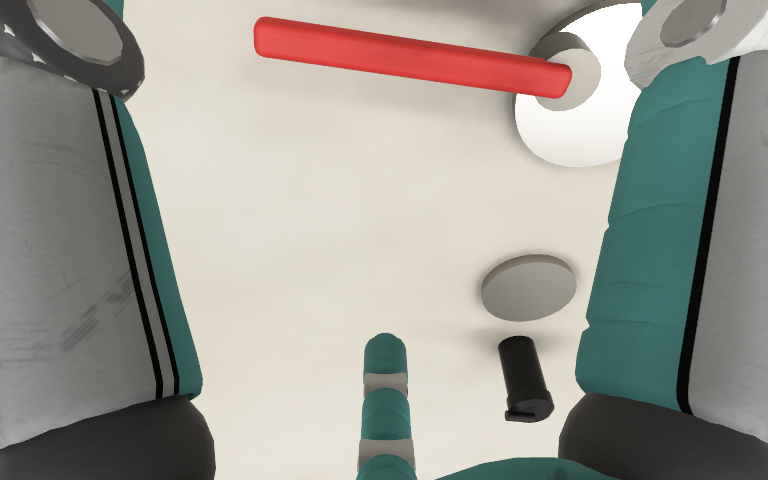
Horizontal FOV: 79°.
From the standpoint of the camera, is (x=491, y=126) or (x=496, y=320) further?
(x=496, y=320)

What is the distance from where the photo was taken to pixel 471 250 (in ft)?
1.099

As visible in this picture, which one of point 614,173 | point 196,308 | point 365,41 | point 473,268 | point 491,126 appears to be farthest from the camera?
point 196,308

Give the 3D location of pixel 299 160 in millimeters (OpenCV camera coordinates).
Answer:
(-51, -48, 281)

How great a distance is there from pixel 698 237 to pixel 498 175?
0.252 meters

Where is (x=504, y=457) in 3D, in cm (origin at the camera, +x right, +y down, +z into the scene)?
(15.2, 27.4, 59.3)

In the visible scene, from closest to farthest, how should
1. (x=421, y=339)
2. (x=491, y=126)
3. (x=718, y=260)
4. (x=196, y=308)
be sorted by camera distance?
(x=718, y=260) < (x=491, y=126) < (x=196, y=308) < (x=421, y=339)

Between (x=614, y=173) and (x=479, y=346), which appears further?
(x=479, y=346)

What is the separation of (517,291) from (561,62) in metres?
0.198

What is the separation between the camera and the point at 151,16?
224mm

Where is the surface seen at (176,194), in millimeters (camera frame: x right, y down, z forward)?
(-132, -29, 298)

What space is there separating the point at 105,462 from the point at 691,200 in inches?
2.29

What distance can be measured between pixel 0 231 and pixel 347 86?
0.221 m

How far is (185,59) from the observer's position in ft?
0.782

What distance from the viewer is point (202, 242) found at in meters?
0.328

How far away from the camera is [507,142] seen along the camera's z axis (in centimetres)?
27.3

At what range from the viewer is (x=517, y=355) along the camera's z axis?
395mm

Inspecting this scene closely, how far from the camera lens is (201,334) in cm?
40.4

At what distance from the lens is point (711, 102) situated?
0.049 metres

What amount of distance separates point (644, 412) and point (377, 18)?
8.72 inches

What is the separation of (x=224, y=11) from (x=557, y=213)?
0.750 feet

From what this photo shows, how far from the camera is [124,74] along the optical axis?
5.9 centimetres
